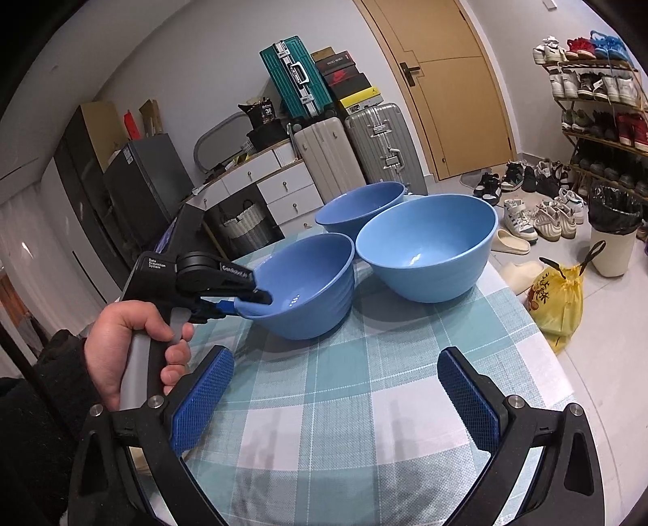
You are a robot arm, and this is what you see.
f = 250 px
farther-by pixel (338,192) vs pixel (216,329) (metres): 1.041
pixel (239,456) depth (from camera) (metres): 0.206
camera distance difference pixel (261,225) vs pixel (298,79) (metres): 0.604
distance camera to pixel (248,194) (metres): 1.955
lens-to-pixel (351,410) distance (metres): 0.217
